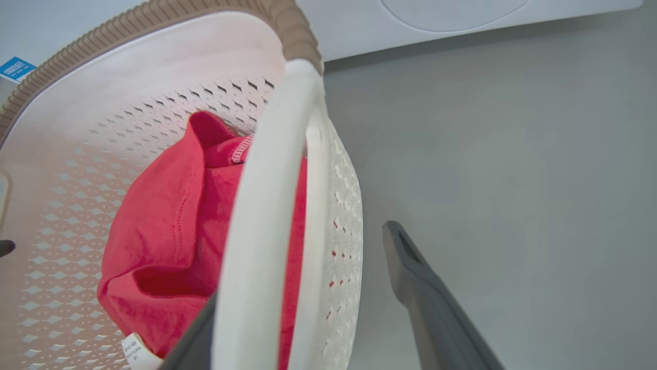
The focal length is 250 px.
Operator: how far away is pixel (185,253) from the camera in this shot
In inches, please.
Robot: Somewhere near 5.5 in.
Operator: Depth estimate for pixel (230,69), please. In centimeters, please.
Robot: Its depth is about 14.5 cm.
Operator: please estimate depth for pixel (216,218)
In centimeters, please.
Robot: 15.0 cm or so.
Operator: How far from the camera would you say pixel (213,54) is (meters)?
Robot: 0.136 m, roughly.
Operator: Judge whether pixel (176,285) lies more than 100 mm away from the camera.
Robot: Yes
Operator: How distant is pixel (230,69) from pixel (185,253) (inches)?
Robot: 4.3 in or so.
